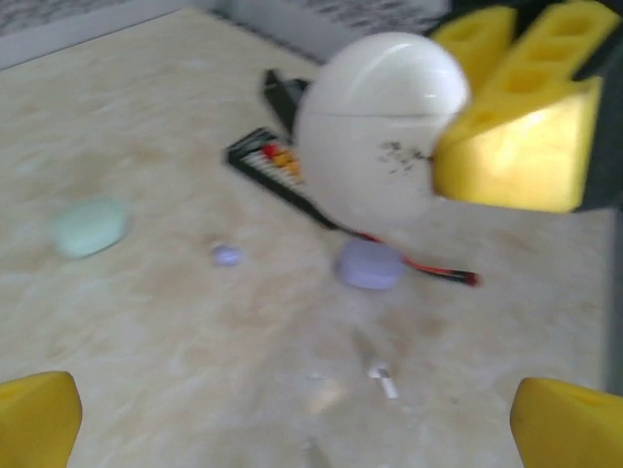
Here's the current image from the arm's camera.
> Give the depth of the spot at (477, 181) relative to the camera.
about 10.9 cm
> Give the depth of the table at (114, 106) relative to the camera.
about 48.8 cm
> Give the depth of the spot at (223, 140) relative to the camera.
about 49.2 cm
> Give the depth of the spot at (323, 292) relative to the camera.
about 38.0 cm
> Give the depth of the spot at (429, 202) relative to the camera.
about 11.3 cm
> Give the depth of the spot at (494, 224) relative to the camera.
about 50.2 cm
